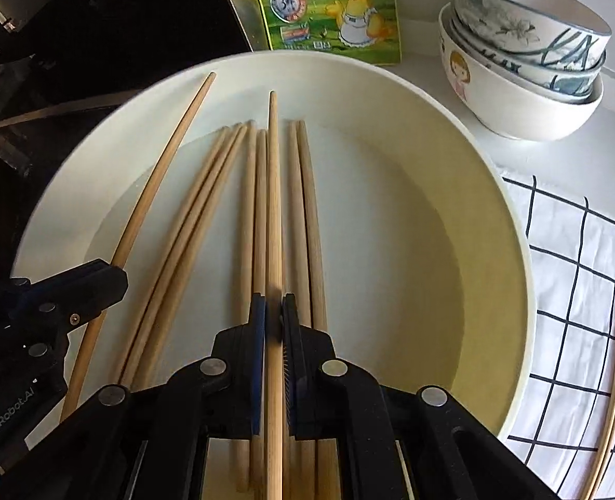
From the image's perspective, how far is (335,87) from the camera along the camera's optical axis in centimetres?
17.0

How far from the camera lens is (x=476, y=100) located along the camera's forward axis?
175 millimetres

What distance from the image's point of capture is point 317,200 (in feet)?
0.615

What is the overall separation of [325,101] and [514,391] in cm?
18.1

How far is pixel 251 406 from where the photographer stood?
0.070 meters

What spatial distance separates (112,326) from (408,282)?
0.184 meters

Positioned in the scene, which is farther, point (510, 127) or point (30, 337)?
point (510, 127)

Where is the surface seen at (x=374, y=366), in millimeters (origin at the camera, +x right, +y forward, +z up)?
(34, 150, -58)

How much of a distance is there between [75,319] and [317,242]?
126 mm

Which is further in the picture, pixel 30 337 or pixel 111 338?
pixel 111 338

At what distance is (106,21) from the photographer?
0.208 meters

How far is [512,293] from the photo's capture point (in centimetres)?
10.6

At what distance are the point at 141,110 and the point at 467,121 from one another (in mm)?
252

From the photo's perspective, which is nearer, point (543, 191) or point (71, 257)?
point (543, 191)

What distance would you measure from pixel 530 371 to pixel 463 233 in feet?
0.267

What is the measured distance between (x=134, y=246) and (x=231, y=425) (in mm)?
174

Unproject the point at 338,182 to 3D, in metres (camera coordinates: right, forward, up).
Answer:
(0.019, 0.189, 0.040)

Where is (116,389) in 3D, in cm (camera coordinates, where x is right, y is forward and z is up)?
(-4.6, 6.3, -3.5)

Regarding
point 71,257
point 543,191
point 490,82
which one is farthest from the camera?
point 71,257

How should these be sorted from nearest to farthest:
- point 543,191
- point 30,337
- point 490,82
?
point 30,337, point 490,82, point 543,191

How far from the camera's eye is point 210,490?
13.3cm

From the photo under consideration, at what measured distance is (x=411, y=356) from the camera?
149mm

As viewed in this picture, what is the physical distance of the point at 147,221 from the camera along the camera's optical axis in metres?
0.206
